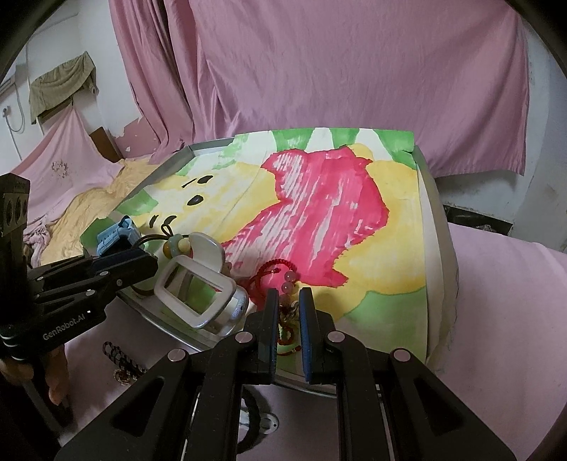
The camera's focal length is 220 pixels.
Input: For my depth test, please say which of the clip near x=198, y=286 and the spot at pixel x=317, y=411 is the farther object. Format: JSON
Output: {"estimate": "clip near x=198, y=286"}
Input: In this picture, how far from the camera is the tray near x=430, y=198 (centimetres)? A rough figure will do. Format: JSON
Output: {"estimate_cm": 15}
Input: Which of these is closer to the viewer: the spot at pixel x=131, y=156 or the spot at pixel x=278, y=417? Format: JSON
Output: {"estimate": "spot at pixel x=278, y=417"}
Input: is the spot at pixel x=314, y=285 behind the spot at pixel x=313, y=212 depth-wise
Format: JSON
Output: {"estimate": false}
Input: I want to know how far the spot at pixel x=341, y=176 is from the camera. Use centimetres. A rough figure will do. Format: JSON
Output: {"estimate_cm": 22}
